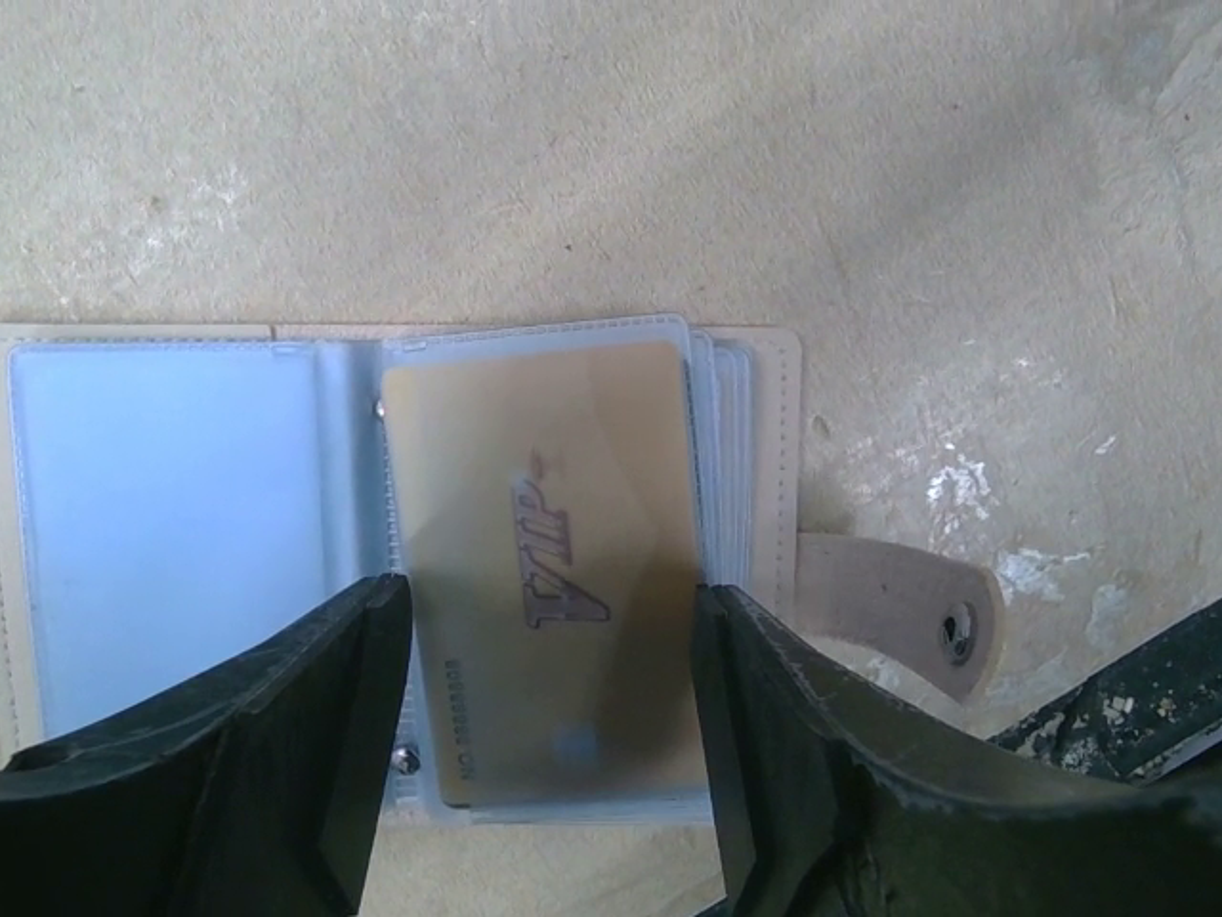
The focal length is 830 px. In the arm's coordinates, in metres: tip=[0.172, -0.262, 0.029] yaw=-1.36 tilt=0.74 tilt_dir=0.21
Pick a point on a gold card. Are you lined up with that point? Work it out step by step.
Gold card: at (537, 440)
Spot straight below the gripper: (551, 594)
Error right in the image ≈ -0.002 m
Error up in the image ≈ 0.028 m
Image right, in the arm's axes = (cos(yaw), sin(yaw)) = (cos(-1.36), sin(-1.36)) = (0.209, -0.978)
Image up, in the arm's axes = (-sin(yaw), cos(yaw)) = (0.978, 0.209)
Move = error right × image right + error up × image up = -0.002 × (0.209, -0.978) + 0.028 × (0.978, 0.209) = (0.027, 0.008) m
Goal = tip + move = (0.172, -0.262) + (0.027, 0.008) = (0.199, -0.254) m
Distance to move = √(0.027² + 0.008²) = 0.028 m
Lined up (within 0.02 m)? 0.028 ≥ 0.02, so no
